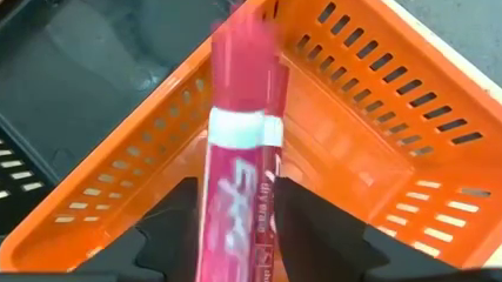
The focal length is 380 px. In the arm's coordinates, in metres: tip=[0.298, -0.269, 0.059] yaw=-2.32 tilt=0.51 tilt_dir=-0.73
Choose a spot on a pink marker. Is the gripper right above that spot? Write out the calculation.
Pink marker: at (243, 46)
Where the gripper would land: (237, 188)
Gap right in the image ≈ 0.002 m
Gap up in the image ≈ 0.039 m
Image right, in the arm's axes = (cos(yaw), sin(yaw)) = (cos(-2.32), sin(-2.32)) = (-0.681, -0.732)
Image up, in the arm's axes = (-sin(yaw), cos(yaw)) = (0.732, -0.681)
Move = gap right * image right + gap up * image up = 0.002 * (-0.681, -0.732) + 0.039 * (0.732, -0.681) = (0.027, -0.028) m
Goal = tip + move = (0.298, -0.269) + (0.027, -0.028) = (0.325, -0.297) m
Distance to move = sqrt(0.027^2 + (-0.028)^2) = 0.039 m
Lined up (within 0.02 m)? 0.039 >= 0.02, so no
